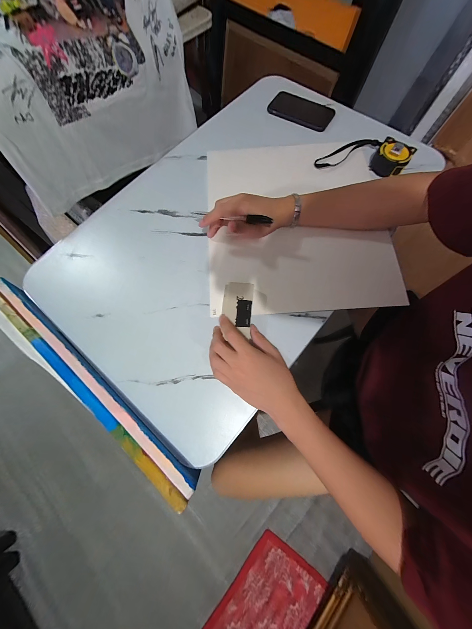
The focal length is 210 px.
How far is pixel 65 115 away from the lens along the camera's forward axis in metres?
0.42

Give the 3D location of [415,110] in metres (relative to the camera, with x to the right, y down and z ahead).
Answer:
(0.771, -0.876, 0.898)

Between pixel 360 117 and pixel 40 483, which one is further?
pixel 40 483

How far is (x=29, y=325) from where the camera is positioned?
1.159ft

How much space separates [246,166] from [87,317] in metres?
0.45

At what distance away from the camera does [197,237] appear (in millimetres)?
412

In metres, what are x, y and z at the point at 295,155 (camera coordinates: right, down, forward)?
(0.127, -0.342, 0.450)

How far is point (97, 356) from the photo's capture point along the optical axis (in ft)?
1.16

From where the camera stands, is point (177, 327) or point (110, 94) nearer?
point (177, 327)

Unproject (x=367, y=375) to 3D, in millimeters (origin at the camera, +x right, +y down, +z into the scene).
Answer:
(276, 129, 440)

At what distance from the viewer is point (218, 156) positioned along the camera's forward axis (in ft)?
1.52

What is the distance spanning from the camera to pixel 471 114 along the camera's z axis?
1.915 ft

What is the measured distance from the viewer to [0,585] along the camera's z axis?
748 millimetres

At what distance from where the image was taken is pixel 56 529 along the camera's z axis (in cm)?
86.3

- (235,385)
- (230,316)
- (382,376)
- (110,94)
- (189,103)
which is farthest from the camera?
(189,103)

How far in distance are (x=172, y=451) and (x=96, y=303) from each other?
0.29 m

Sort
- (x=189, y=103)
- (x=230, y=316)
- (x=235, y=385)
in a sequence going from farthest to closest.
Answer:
(x=189, y=103) → (x=230, y=316) → (x=235, y=385)

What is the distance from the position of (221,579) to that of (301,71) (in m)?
2.01

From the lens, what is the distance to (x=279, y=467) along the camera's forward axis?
0.45 metres

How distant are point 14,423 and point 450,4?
218.3 centimetres

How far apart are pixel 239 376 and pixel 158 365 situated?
0.15 meters

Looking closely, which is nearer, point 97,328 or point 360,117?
point 97,328

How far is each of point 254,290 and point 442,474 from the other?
0.33 meters
